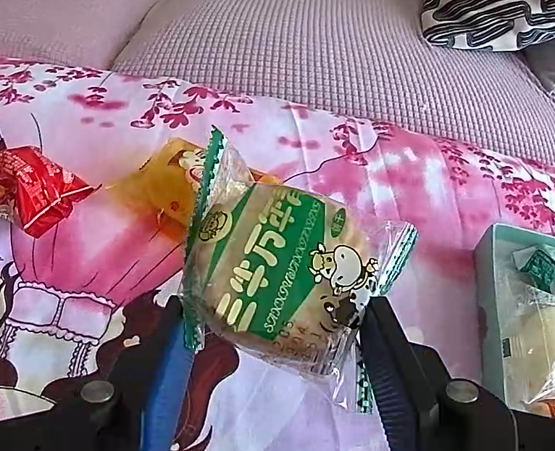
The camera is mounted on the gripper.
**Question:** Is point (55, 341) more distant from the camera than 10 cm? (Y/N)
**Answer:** Y

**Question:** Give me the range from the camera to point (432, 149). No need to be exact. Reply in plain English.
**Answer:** Point (432, 149) has a depth from the camera of 36 cm.

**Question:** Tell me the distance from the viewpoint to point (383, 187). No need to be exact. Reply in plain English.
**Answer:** The z-distance from the camera to point (383, 187) is 32 cm.

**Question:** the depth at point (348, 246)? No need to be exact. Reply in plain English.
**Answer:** The camera sees point (348, 246) at a depth of 12 cm.

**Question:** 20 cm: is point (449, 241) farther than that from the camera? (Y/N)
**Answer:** Y

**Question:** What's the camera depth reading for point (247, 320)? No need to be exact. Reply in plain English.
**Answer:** Point (247, 320) lies at roughly 11 cm from the camera.

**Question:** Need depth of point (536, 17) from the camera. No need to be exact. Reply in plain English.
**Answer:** The distance from the camera to point (536, 17) is 41 cm.

